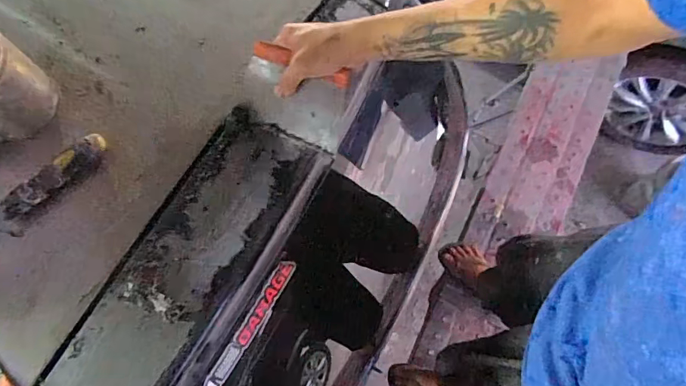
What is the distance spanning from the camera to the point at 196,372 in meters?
0.544

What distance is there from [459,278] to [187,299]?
3.264ft

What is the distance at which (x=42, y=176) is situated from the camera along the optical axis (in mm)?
522

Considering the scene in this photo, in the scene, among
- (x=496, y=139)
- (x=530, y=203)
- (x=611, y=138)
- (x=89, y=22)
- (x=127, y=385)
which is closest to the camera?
(x=127, y=385)

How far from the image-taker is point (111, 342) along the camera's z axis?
50.8 centimetres

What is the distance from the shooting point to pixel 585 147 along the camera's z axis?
1.531 m

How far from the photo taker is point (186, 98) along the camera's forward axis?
595 millimetres

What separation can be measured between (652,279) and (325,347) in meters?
0.934

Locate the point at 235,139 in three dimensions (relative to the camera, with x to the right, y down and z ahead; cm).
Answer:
(-13.3, -6.5, 57.3)

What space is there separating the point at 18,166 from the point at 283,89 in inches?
12.90

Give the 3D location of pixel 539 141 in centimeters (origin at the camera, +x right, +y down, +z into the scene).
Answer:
(61.3, -15.7, 148.9)

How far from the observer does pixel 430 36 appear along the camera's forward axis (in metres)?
0.478

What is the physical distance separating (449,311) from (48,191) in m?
1.099

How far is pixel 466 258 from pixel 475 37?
0.990 meters

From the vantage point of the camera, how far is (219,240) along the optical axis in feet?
1.775

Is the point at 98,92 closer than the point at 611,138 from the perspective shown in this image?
Yes

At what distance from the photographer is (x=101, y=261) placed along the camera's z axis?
20.74 inches

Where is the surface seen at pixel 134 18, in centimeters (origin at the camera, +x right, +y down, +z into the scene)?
(-27.2, -22.7, 61.1)

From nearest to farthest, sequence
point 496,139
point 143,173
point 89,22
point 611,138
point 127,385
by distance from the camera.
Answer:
1. point 127,385
2. point 143,173
3. point 89,22
4. point 496,139
5. point 611,138

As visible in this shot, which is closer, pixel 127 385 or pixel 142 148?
pixel 127 385

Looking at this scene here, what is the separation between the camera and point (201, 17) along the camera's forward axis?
0.631 meters

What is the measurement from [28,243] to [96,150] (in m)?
0.130

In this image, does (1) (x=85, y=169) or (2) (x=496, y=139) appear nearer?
(1) (x=85, y=169)
